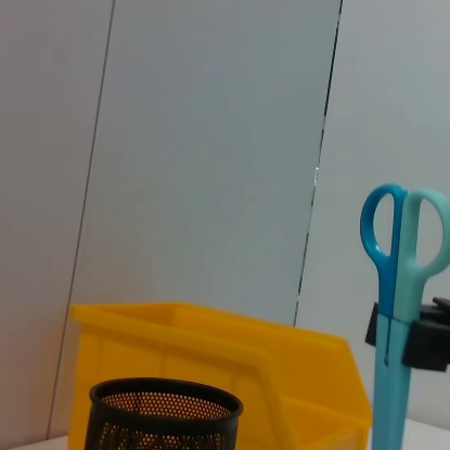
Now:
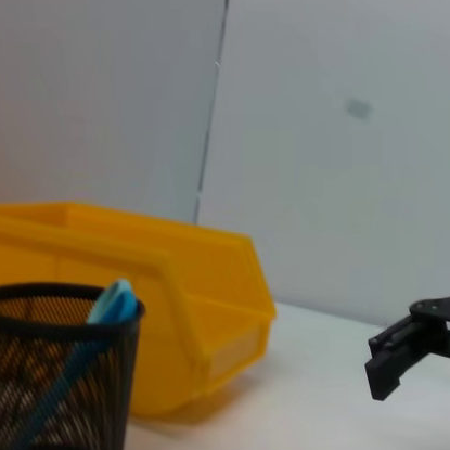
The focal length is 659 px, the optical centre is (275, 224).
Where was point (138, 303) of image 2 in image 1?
[236, 401]
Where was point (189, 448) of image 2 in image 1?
out of view
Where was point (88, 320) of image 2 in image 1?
[190, 415]
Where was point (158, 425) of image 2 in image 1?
out of view
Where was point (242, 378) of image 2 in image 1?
out of view
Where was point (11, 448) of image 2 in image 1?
out of view
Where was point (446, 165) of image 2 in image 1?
out of view
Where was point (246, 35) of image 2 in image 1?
[345, 145]
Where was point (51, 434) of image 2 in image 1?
out of view
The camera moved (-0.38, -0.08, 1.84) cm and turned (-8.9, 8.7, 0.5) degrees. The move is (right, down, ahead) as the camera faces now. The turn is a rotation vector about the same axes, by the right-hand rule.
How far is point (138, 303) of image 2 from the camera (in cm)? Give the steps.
In image 1: (236, 401)
Lens distortion: small
Corrected for the turn = (236, 401) rotated by (8.9, -8.7, -0.5) degrees = (137, 298)
Disparity in y = 298 − 303 = -5 px, too small to triangulate
Depth by eye ≈ 35.4 cm
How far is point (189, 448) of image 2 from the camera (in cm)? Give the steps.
In image 1: out of view, so can't triangulate
Depth by eye ≈ 42.5 cm
